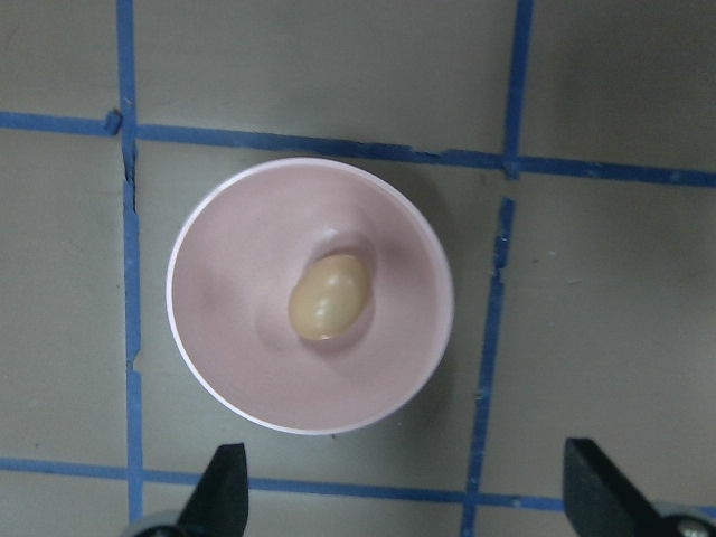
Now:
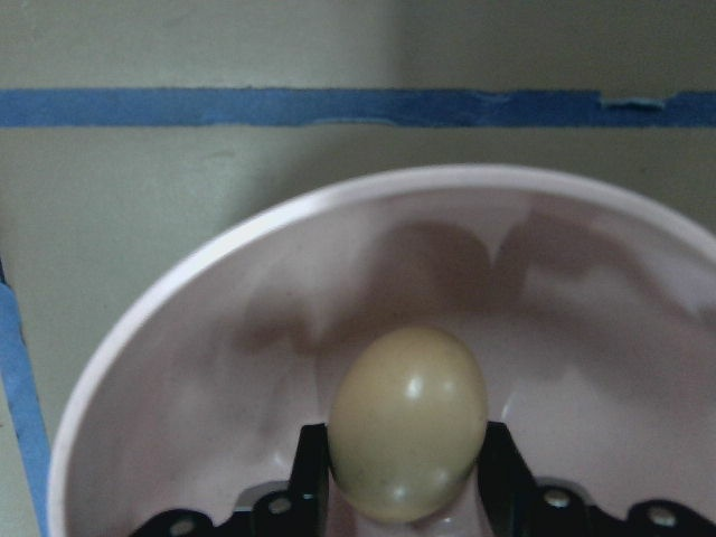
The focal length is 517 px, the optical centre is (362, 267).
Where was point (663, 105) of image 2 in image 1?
[441, 155]
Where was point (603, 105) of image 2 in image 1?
[413, 152]
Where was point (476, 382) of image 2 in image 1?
[344, 269]
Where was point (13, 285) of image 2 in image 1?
[136, 213]
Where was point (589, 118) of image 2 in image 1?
[407, 157]
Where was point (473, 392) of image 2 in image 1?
[341, 272]
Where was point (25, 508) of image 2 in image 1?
[117, 335]
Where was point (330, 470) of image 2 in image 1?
moved
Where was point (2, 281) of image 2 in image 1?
[132, 210]
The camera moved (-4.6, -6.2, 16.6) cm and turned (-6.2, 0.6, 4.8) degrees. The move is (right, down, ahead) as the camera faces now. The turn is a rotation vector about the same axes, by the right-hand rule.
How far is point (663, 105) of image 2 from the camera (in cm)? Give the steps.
In image 1: (441, 155)
Lens distortion: small
With the camera's turn undone = (441, 155) rotated by (6.2, -0.6, -4.8) degrees = (425, 89)
Shift in x = 425 − 663 = -238 px
Pixels from centre = 425 − 362 = 63 px
Depth = (focal length × move right − pixels from centre × move ahead) / shift = (517 × (-4.6) − 63 × 16.6) / (-238) = (-2378.2 − 1045.8) / (-238) = -3424 / (-238) = 14.4 cm
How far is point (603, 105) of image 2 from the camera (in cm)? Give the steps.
In image 1: (413, 152)
Lens distortion: small
With the camera's turn undone = (413, 152) rotated by (6.2, -0.6, -4.8) degrees = (397, 88)
Shift in x = 397 − 603 = -206 px
Pixels from centre = 397 − 362 = 35 px
Depth = (focal length × move right − pixels from centre × move ahead) / shift = (517 × (-4.6) − 35 × 16.6) / (-206) = (-2378.2 − 581) / (-206) = -2959.2 / (-206) = 14.4 cm
